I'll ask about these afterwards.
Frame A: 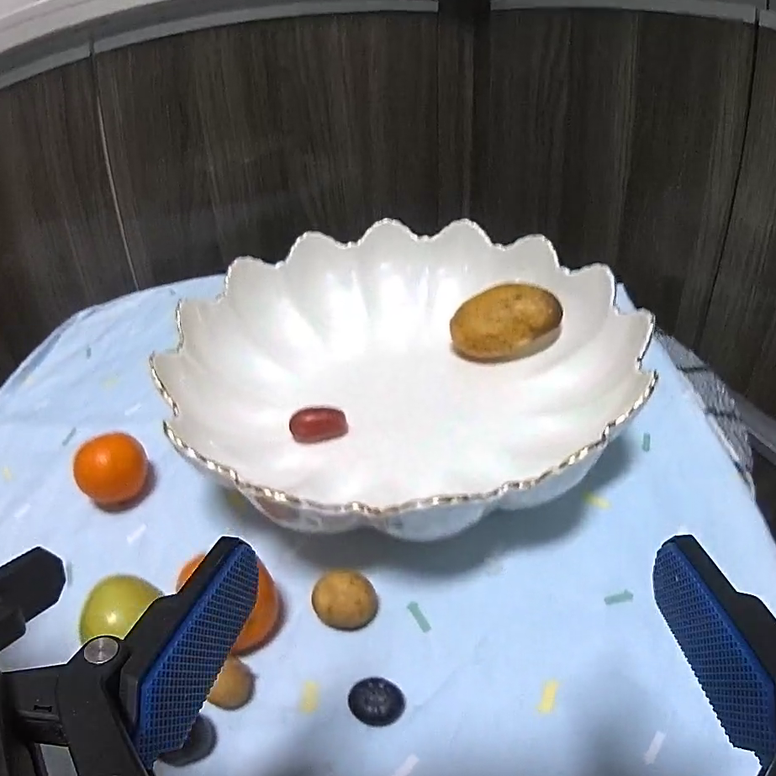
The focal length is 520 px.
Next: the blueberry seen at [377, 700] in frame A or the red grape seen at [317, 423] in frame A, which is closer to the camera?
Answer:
the blueberry
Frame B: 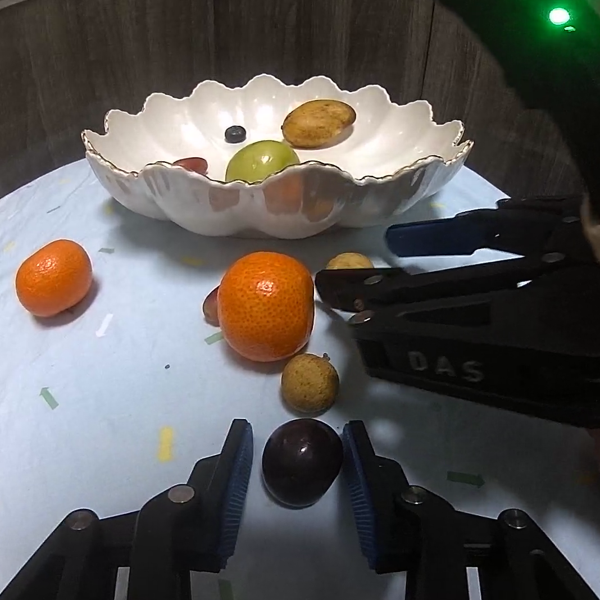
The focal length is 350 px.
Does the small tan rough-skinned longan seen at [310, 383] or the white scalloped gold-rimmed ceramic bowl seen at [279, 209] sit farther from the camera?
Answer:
the white scalloped gold-rimmed ceramic bowl
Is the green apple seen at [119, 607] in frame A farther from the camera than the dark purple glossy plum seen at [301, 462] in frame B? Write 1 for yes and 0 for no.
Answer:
1
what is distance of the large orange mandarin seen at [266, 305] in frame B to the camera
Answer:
12.4 centimetres
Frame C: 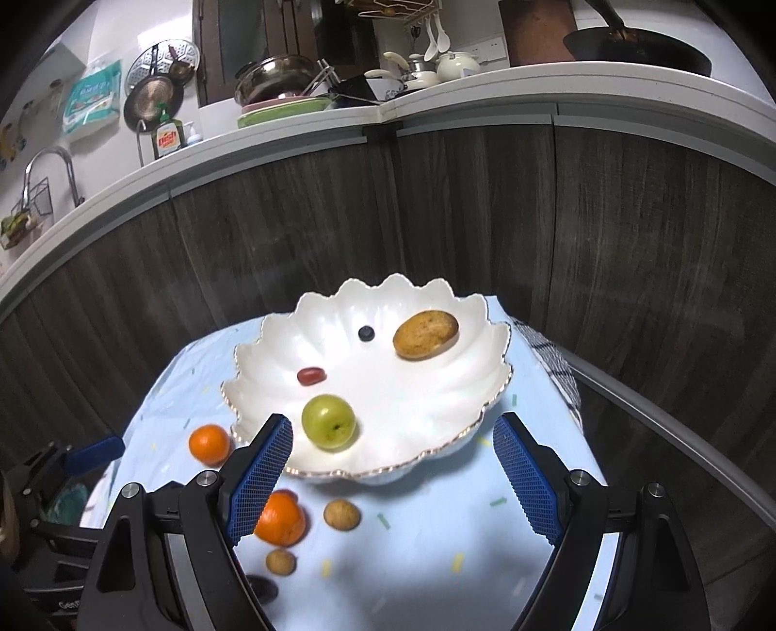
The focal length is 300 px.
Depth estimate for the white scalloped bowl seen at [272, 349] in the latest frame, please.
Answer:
33.9 centimetres
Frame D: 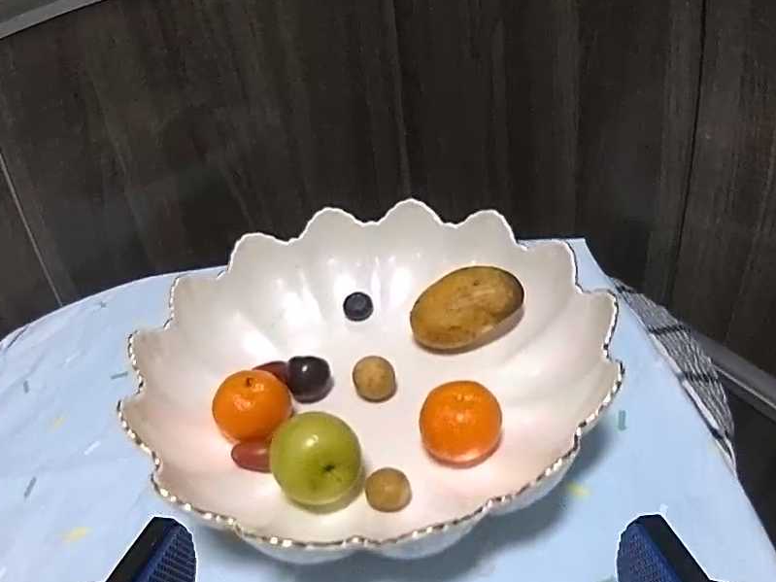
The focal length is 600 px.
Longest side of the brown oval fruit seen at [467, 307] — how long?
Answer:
7.7 centimetres
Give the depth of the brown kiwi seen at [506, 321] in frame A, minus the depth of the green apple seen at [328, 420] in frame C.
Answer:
9.6 centimetres
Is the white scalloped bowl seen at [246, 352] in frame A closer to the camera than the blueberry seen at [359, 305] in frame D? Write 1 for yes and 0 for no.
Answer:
1
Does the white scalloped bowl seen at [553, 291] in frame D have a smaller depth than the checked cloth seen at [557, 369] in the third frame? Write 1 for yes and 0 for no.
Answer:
0
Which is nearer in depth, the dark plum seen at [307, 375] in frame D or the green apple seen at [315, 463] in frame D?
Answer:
the green apple
